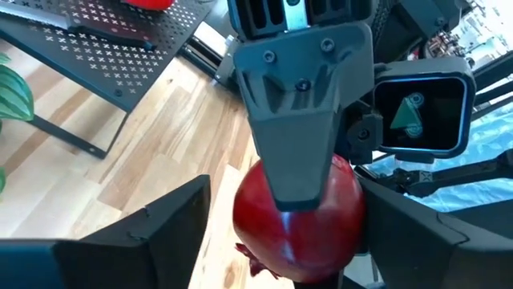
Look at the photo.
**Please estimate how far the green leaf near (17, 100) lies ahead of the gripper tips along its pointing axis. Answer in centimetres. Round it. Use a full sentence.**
The remaining forward travel before the fingers are even with the green leaf near (17, 100) is 16 cm.

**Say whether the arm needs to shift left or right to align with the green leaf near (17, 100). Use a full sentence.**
To grasp the green leaf near (17, 100), the jaws have to slide left.

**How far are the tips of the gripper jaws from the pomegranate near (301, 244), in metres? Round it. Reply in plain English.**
Straight-line range from the fingertips to the pomegranate near (301, 244): 0.03 m.

